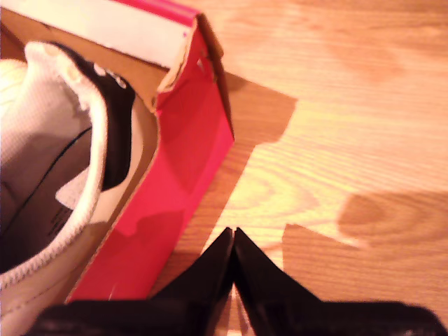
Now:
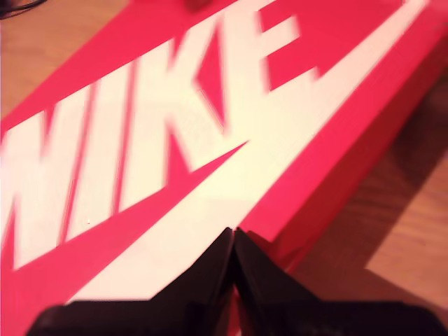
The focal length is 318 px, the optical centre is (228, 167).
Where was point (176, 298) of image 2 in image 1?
on the gripper
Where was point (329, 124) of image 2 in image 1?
out of view
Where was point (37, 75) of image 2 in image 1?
out of view
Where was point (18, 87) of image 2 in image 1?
out of view
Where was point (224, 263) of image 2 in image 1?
on the gripper
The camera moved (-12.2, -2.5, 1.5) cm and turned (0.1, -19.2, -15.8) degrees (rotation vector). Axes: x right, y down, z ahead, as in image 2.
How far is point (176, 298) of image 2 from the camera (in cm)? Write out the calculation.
In image 1: it moves with the camera, so can't triangulate
Depth ≈ 7.9 cm
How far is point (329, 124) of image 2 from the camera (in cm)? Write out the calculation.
In image 1: out of view, so can't triangulate
Depth ≈ 15.1 cm
